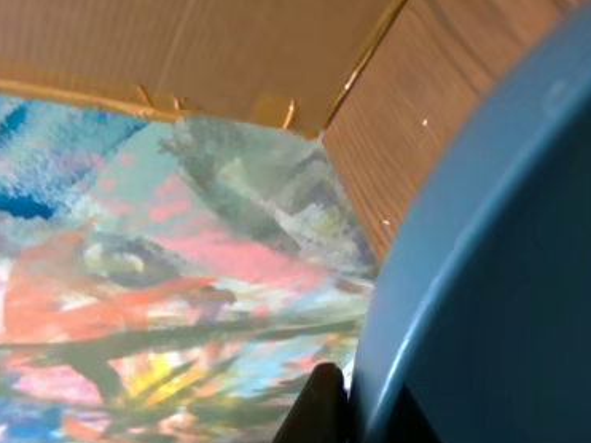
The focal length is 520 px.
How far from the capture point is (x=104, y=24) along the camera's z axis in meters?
0.42

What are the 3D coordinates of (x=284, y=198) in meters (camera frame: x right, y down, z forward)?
(-0.013, -0.031, 0.684)

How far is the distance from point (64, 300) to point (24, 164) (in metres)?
0.25

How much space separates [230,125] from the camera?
0.56 m

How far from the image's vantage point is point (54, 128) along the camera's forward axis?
50.0cm

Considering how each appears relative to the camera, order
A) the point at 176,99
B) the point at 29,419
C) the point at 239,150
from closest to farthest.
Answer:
the point at 176,99, the point at 239,150, the point at 29,419

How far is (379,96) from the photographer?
19.61 inches

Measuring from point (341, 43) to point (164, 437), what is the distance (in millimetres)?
1070

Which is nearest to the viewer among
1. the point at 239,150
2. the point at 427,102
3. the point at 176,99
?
the point at 427,102

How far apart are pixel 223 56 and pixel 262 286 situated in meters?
0.45

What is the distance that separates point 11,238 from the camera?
1.962ft

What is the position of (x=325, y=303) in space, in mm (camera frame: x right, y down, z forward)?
(58, 152, 969)

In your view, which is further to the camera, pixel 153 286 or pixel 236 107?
pixel 153 286

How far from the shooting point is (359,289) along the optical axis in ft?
3.16

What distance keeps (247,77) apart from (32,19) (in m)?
0.18

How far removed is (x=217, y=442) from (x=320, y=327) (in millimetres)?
589

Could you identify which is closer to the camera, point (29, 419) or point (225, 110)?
point (225, 110)

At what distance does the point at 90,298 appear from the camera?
0.73 m

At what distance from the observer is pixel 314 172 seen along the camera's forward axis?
66.0cm

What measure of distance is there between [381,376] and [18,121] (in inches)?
19.70

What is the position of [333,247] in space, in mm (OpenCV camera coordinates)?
(62, 41, 821)

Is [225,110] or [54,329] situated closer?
[225,110]

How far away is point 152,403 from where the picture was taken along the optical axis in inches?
42.63
